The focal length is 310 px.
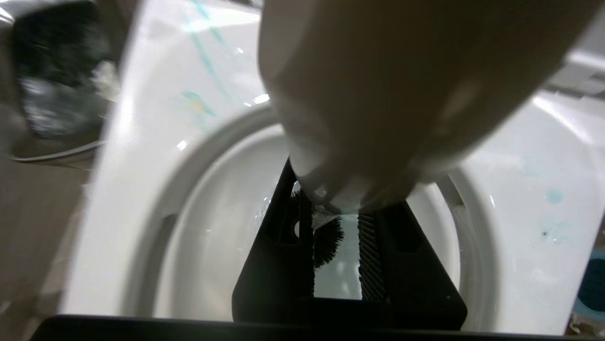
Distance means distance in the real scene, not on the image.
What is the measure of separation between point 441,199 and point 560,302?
0.395ft

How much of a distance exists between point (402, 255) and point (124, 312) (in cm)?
25.7

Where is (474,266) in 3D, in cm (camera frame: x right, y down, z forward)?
(14.8, 8.3, 26.0)

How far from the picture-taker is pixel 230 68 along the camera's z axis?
251mm

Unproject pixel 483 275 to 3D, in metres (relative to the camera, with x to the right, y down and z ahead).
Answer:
(0.149, 0.088, 0.248)

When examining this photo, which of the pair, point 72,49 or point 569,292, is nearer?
point 569,292

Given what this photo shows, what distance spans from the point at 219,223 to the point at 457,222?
255mm

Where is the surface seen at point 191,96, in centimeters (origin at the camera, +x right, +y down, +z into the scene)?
(-9.1, -6.0, 25.0)

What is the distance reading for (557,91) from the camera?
24.8 cm

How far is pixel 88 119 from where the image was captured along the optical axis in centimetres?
43.1

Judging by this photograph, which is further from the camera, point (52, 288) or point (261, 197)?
point (52, 288)

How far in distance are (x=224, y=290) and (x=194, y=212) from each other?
0.351ft

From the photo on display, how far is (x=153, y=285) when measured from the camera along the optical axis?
289 millimetres

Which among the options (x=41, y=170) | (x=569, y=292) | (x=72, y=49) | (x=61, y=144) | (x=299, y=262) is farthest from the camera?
(x=41, y=170)

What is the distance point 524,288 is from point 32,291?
0.847 meters

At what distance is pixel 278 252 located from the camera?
0.261 feet

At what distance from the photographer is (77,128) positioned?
418 mm

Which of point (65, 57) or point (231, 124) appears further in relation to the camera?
point (65, 57)

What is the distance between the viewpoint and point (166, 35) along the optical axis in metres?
0.253

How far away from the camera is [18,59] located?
0.401 meters

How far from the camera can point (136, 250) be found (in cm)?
24.8

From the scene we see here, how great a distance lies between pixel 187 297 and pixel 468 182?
301mm

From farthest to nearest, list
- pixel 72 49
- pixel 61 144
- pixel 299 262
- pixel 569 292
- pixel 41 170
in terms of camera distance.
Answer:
pixel 41 170
pixel 72 49
pixel 61 144
pixel 569 292
pixel 299 262
